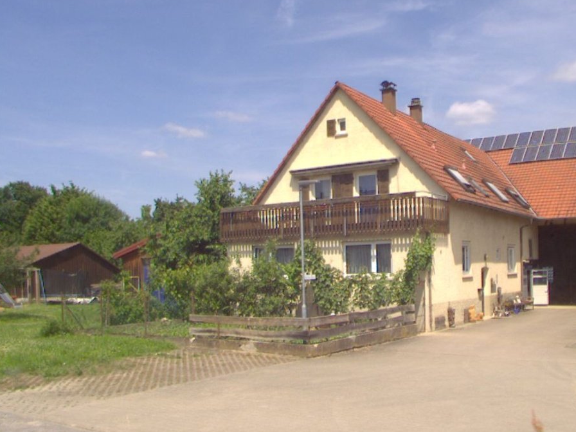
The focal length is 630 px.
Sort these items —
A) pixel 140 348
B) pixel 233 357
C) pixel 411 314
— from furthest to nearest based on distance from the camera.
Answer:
pixel 411 314 > pixel 140 348 > pixel 233 357

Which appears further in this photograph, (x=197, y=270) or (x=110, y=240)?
(x=110, y=240)

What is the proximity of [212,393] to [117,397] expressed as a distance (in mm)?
1531

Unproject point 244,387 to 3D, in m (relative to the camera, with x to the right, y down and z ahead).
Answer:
(-0.78, 2.95, 11.16)

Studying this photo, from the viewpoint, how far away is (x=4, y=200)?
75.4m

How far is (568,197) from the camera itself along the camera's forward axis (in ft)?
108

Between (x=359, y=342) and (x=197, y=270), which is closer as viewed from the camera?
(x=359, y=342)

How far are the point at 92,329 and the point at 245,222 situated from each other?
23.5 feet

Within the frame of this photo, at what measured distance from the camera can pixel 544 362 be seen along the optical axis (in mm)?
14422

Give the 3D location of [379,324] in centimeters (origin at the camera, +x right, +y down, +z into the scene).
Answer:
(271, 308, 1829)

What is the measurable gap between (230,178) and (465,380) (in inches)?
905

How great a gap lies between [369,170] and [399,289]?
594cm

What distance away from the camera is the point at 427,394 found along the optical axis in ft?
34.1

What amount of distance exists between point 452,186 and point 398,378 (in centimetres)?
1308

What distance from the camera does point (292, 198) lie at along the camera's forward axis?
1067 inches

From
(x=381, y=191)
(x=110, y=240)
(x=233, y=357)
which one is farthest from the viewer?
(x=110, y=240)

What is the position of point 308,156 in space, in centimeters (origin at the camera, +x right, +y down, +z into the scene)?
(88, -237, 2677)

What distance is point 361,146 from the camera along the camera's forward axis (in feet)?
83.0

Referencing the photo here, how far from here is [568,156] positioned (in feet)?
120

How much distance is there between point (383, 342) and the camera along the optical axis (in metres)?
18.3

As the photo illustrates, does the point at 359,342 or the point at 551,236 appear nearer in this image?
the point at 359,342

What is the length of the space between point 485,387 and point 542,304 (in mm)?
24206

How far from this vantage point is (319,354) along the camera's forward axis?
15.4 metres
